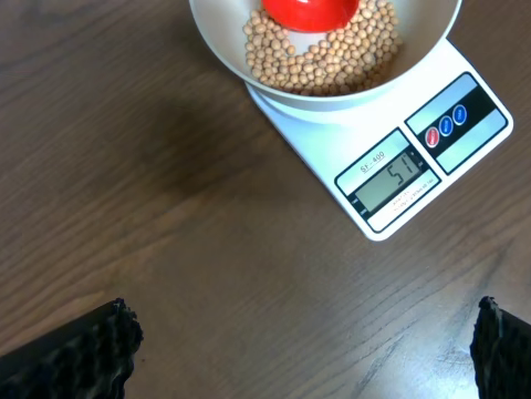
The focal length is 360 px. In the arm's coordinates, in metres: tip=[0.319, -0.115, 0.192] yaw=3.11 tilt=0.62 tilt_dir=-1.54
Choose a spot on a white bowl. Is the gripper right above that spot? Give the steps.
White bowl: at (212, 22)
Spot straight below the gripper: (318, 280)
Gap right in the picture ≈ -0.068 m
Gap up in the picture ≈ 0.169 m
Picture right, in the arm's axes = (cos(yaw), sin(yaw)) = (cos(3.11), sin(3.11)) = (-1.000, 0.032)
Picture up, in the arm's axes = (-sin(yaw), cos(yaw)) = (-0.032, -1.000)
Move = gap right · picture right + gap up · picture up = -0.068 · (-1.000, 0.032) + 0.169 · (-0.032, -1.000) = (0.063, -0.171) m
New position = tip + move = (0.319, -0.115) + (0.063, -0.171) = (0.382, -0.286) m
Distance to move = √(0.063² + (-0.171)²) = 0.182 m
Lined up (within 0.02 m)? 0.182 ≥ 0.02, so no
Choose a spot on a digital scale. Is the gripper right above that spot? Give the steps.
Digital scale: at (387, 150)
Spot straight below the gripper: (318, 280)
Gap right in the picture ≈ 0.055 m
Gap up in the picture ≈ 0.103 m
Picture right, in the arm's axes = (cos(yaw), sin(yaw)) = (cos(3.11), sin(3.11)) = (-1.000, 0.032)
Picture up, in the arm's axes = (-sin(yaw), cos(yaw)) = (-0.032, -1.000)
Move = gap right · picture right + gap up · picture up = 0.055 · (-1.000, 0.032) + 0.103 · (-0.032, -1.000) = (-0.058, -0.101) m
New position = tip + move = (0.319, -0.115) + (-0.058, -0.101) = (0.261, -0.216) m
Distance to move = √((-0.058)² + (-0.101)²) = 0.116 m
Lined up (within 0.02 m)? 0.116 ≥ 0.02, so no
